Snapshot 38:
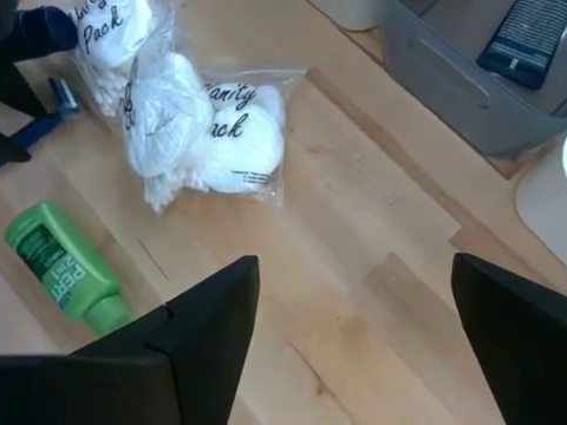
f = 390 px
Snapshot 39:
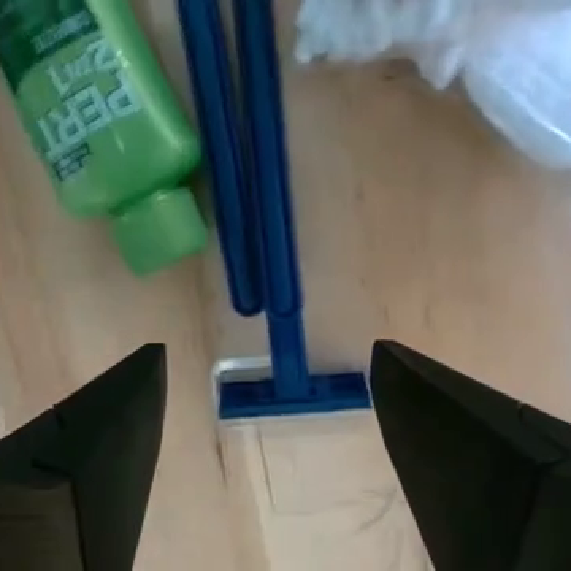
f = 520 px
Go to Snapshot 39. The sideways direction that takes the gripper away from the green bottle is right.
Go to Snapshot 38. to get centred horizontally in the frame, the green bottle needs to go right.
